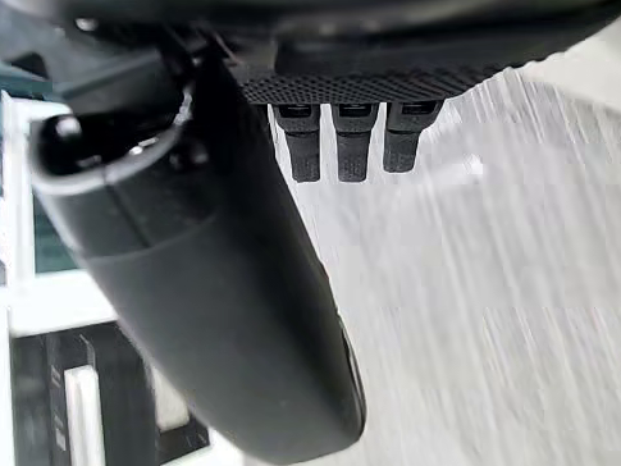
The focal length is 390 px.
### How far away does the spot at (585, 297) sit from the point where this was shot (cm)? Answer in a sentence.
From the viewpoint of this photo, the spot at (585, 297) is 59.0 cm away.

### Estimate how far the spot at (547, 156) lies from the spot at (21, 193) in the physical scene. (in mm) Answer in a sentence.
The spot at (21, 193) and the spot at (547, 156) are 1635 mm apart.

